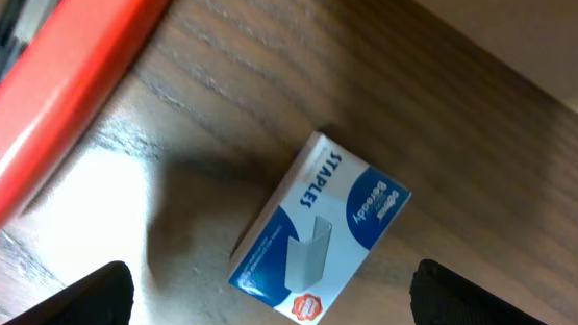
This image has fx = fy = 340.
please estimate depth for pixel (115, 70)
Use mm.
87 mm from the camera.
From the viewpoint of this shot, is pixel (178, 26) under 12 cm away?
Yes.
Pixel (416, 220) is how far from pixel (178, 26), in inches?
It comes to 3.8 in.
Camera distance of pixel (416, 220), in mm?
Roughly 116 mm from the viewpoint.
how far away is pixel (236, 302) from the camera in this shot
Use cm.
Its depth is about 11.4 cm.
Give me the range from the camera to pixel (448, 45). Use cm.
10.7 cm from the camera.
